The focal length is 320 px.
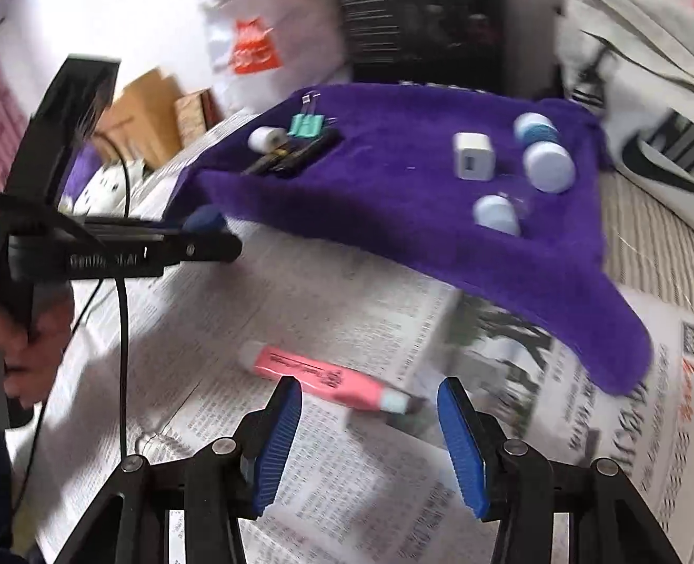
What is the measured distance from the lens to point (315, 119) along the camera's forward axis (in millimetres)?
312

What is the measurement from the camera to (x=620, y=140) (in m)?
0.179

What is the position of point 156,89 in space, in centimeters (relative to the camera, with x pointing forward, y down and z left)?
(66.6, -53.9, 53.6)

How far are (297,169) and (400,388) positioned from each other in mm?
210

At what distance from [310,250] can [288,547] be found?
6.80 inches

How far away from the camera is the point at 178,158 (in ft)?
1.378

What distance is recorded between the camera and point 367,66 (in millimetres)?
363

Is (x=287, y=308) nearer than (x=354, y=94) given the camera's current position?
Yes

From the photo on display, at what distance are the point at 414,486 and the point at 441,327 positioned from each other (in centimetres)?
7.9

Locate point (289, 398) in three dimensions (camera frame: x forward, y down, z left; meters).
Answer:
(0.102, 0.038, 0.020)

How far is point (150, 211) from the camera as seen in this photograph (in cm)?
31.8

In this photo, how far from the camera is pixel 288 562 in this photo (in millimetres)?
95

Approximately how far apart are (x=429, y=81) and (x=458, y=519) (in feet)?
1.396

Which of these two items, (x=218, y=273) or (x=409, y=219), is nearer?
(x=409, y=219)

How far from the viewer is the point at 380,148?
0.904 ft

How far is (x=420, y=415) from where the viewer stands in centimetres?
13.0

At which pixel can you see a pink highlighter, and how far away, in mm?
[321, 371], 142 mm

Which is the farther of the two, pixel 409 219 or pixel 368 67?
pixel 368 67
